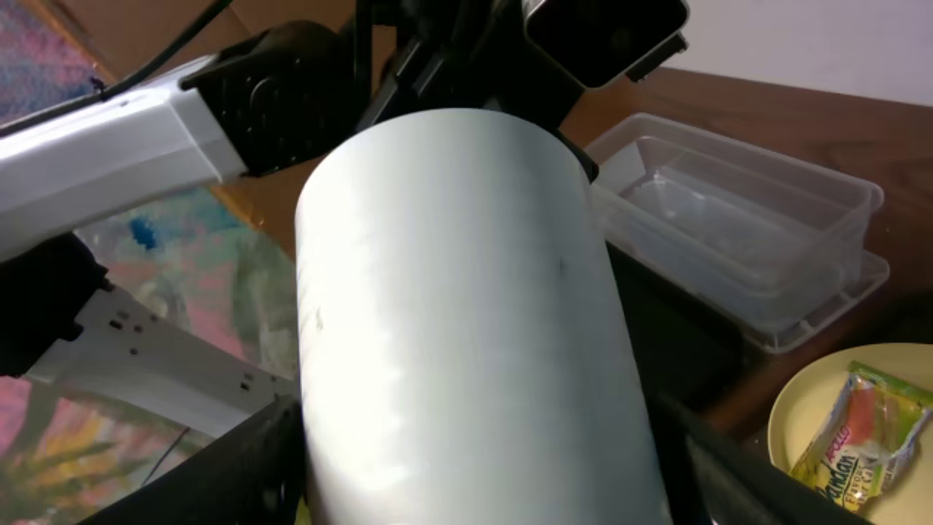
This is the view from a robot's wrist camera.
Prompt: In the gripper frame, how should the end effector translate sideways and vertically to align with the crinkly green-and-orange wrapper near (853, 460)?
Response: Right: 28.0 cm, then down: 20.0 cm.

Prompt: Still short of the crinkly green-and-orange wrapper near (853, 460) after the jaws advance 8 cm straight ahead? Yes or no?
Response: Yes.

